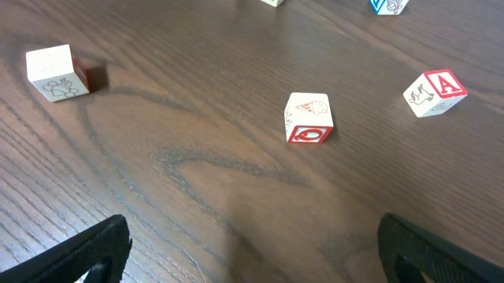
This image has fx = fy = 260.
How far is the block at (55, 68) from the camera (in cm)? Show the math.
Real span ~ 4.0 cm
Opposite edges: (51, 47), (61, 99)
Span in the image = sqrt((61 - 51)**2 + (99 - 47)**2) = 53 px
Depth = focal length * real span / span in the image = 260 * 4.0 / 53 = 19.6 cm
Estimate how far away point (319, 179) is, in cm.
19.9
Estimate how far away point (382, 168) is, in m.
0.21
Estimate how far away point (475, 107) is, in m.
0.25
